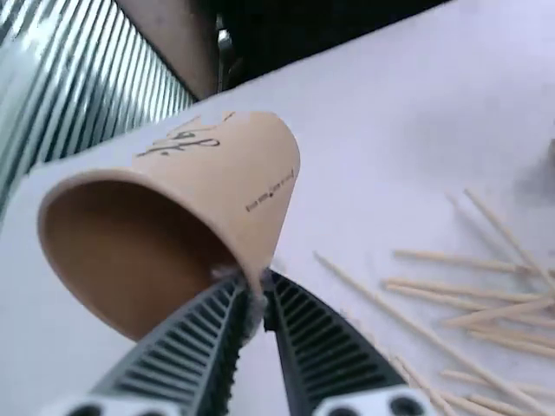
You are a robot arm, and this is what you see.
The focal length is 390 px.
What depth does the camera see pixel (181,341) at, in centimetres?
Answer:
9.8 centimeters
Along the camera's depth axis, how much farther is pixel (324,88) than pixel (343,240), in centimetres?
Answer:
6.8 centimeters
Depth estimate for pixel (421,16), please. I need it in centimetres.
Answer:
35.0 centimeters
How far off is pixel (388,256) from whoever took this picture, in centimetres?
Answer:
27.1 centimeters
what is distance between pixel (451,321) and pixel (421,16)
I need it in centimetres.
Answer:
26.3 centimeters
How far does the camera sit from pixel (451,321), in centimetres?
Answer:
23.7 centimeters
What's the distance from my viewpoint to pixel (540,140), in centimetres?
Answer:
26.8 centimeters
